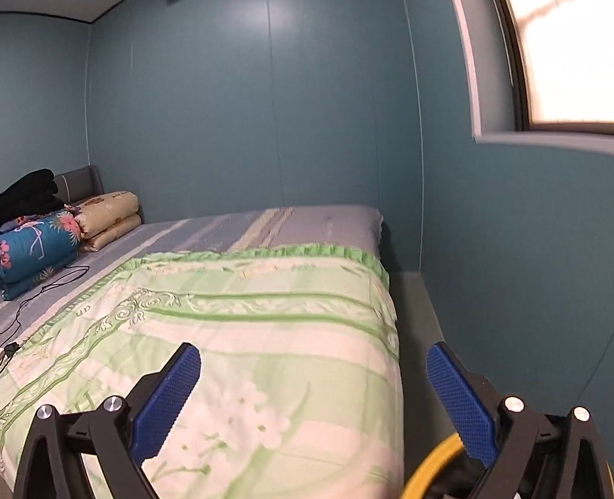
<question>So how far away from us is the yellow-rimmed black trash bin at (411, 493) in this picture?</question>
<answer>177 mm</answer>
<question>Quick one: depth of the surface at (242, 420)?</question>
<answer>318 mm</answer>
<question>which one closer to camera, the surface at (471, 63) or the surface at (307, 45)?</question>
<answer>the surface at (471, 63)</answer>
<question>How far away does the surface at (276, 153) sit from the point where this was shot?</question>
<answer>1677 mm</answer>
